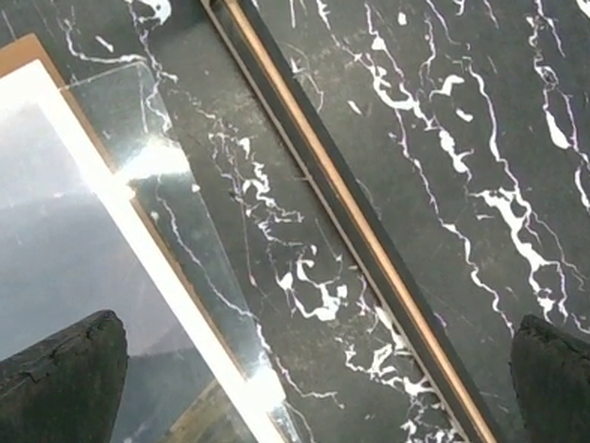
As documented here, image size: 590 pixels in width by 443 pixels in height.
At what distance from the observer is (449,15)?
0.39 m

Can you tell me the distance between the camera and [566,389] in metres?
0.11

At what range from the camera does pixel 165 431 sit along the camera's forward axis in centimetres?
36.3

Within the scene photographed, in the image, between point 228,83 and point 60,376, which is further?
point 228,83

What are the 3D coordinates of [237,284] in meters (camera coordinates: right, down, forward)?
(-0.032, 0.036, 0.369)

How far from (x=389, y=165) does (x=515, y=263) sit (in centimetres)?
10.4

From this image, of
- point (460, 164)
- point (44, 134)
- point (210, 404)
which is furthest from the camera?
point (460, 164)

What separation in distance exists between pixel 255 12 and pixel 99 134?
0.354 feet

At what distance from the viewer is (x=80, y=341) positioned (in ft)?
0.41

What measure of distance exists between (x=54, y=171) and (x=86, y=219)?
0.096ft

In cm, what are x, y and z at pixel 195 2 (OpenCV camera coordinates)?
(-5.3, -11.8, 35.9)

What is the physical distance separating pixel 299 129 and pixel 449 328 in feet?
0.50

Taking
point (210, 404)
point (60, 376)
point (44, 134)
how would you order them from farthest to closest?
point (210, 404), point (44, 134), point (60, 376)

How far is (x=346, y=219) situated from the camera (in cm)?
38.1

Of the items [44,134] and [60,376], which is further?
[44,134]

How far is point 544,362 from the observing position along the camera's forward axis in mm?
124

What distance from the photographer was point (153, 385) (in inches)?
14.18

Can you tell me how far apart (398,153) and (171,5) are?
15.1 cm

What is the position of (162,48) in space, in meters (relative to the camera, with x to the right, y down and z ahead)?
(-0.070, -0.093, 0.357)

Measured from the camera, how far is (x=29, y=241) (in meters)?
0.34

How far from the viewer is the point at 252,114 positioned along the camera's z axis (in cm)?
36.7

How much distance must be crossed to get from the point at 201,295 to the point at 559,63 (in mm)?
261

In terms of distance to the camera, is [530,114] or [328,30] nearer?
[328,30]
